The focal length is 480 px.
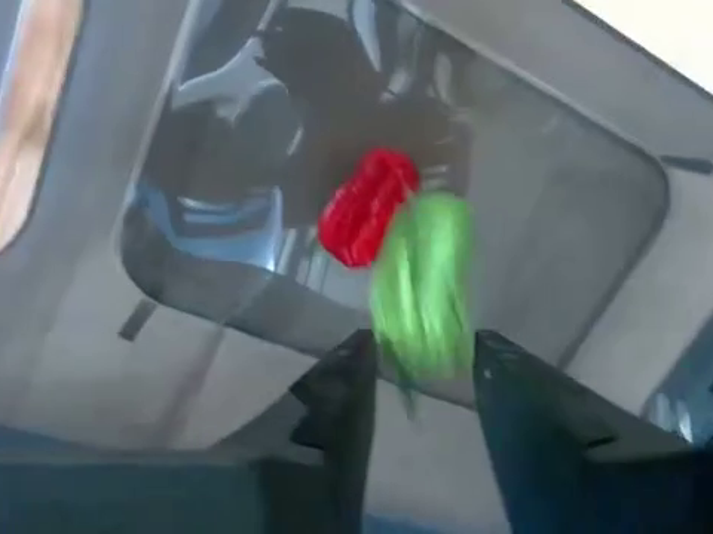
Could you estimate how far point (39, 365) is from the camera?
0.182m

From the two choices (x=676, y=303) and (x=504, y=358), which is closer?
(x=504, y=358)

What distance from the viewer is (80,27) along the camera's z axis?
142 mm

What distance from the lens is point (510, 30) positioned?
0.150 metres

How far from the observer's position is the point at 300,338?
7.28 inches

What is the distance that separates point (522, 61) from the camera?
0.502ft

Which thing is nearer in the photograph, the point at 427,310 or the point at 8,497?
the point at 8,497

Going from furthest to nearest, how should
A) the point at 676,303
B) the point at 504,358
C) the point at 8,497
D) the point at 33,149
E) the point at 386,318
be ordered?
the point at 676,303, the point at 33,149, the point at 386,318, the point at 504,358, the point at 8,497

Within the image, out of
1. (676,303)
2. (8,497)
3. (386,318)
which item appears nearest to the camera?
(8,497)

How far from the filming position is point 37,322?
175mm

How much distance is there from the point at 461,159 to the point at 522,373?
0.335ft

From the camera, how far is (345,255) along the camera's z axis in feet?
0.509

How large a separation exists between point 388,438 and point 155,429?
0.095 meters

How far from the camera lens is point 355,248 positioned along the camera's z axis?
0.152 m

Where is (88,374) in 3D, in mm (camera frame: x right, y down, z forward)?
(-100, 40, 184)

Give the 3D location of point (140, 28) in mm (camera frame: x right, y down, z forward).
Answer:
(-63, -69, 143)

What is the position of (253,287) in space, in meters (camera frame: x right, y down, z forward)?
(-0.037, 0.007, 0.176)

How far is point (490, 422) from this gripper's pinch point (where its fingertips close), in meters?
0.023

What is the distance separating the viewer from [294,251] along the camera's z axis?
0.172 m

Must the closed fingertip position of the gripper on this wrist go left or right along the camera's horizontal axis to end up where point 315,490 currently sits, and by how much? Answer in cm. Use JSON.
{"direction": "left", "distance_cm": 2.1}

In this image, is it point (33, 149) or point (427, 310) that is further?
point (33, 149)

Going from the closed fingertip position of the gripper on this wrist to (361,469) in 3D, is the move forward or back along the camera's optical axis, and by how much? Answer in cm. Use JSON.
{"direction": "back", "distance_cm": 2.5}

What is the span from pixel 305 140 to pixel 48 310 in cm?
10.8

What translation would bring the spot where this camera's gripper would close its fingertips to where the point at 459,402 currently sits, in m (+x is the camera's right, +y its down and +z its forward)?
(0.027, 0.038, 0.093)

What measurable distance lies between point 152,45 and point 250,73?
29 mm

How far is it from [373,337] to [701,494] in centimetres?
6.6

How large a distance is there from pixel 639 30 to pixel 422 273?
0.397 ft
